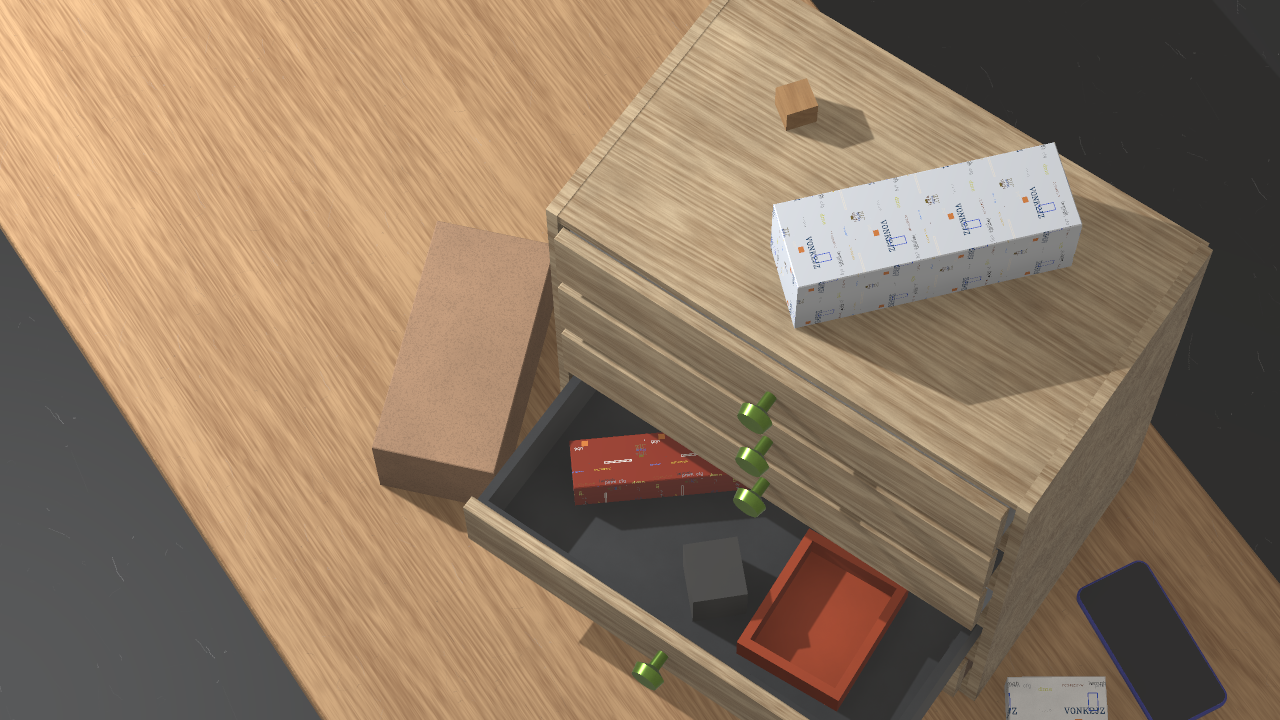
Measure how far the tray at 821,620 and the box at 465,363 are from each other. 0.4m
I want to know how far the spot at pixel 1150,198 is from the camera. 3.8m
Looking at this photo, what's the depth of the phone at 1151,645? 2.6m
